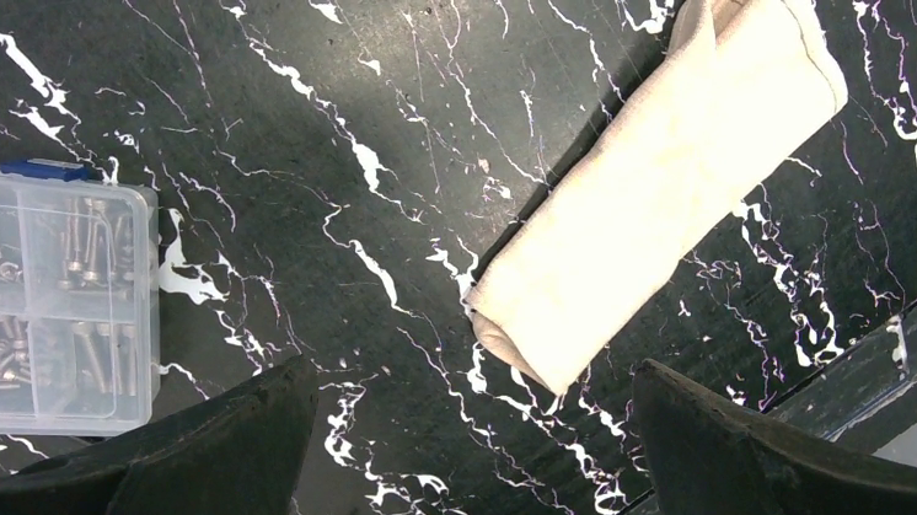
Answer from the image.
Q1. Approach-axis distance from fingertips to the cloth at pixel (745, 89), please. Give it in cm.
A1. Close to 20.9 centimeters.

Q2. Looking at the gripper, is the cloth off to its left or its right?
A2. From what I can see, right.

